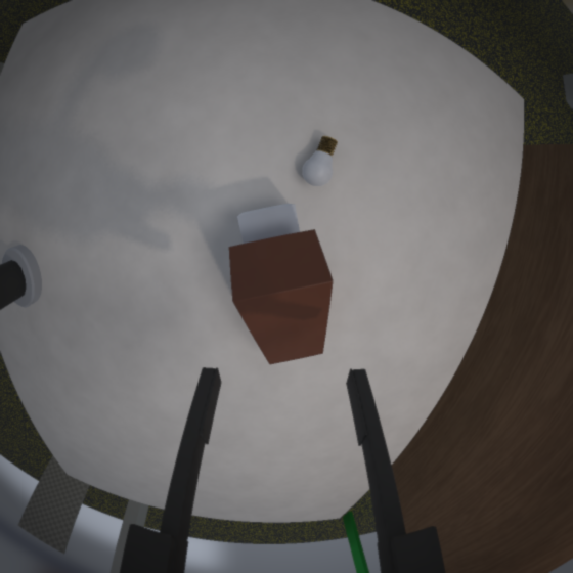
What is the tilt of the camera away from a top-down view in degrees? 20°
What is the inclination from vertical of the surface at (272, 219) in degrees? 90°
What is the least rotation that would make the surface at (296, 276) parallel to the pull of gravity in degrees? 37°
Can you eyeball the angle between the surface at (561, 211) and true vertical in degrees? 0°
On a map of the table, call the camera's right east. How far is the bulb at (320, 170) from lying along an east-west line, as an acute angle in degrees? 70°
